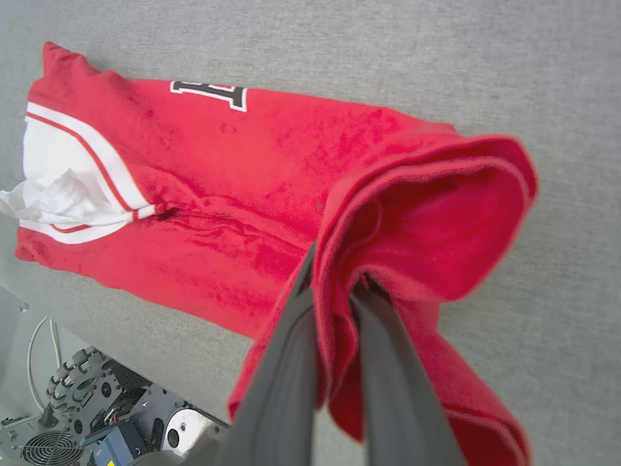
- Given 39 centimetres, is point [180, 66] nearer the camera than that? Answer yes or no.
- yes
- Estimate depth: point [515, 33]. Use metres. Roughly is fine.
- ~0.14 metres
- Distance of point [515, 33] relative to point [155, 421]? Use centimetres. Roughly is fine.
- ~64 centimetres
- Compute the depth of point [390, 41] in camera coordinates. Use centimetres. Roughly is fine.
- ~17 centimetres
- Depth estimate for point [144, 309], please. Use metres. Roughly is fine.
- ~0.24 metres
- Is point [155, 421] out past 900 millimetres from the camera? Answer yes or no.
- no
